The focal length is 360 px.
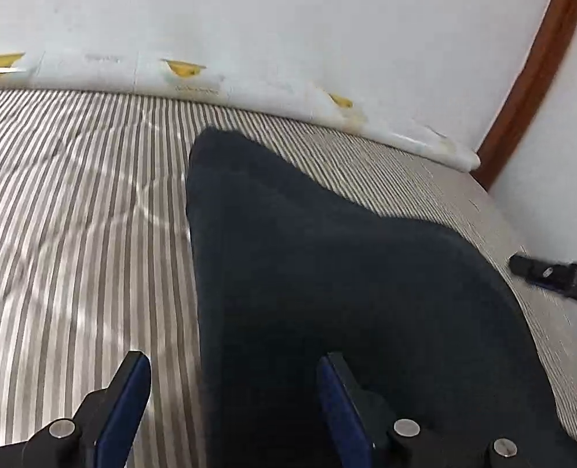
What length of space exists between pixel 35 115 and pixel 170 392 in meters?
0.33

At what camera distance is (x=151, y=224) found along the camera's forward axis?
0.24 m

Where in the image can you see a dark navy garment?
[344,282]

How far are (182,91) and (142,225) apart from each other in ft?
0.79

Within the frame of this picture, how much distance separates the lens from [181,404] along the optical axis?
15.7cm

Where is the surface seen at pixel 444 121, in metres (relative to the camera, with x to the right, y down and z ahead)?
(0.321, -0.230, 0.651)

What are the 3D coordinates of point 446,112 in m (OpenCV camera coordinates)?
(0.324, -0.246, 0.638)

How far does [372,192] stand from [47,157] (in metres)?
0.35

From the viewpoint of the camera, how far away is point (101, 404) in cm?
7.5

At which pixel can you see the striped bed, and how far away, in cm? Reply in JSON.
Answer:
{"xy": [19, 258], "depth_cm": 17.8}

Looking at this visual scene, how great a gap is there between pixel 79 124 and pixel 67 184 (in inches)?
4.37

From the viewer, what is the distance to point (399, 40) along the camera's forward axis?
1.674ft

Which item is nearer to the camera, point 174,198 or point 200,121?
point 174,198

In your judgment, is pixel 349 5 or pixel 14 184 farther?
pixel 349 5

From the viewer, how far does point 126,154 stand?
0.30 metres

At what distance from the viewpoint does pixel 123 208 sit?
0.25 m

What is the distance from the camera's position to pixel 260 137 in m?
0.41

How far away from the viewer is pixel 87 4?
0.33 metres

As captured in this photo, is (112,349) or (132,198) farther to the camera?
(132,198)
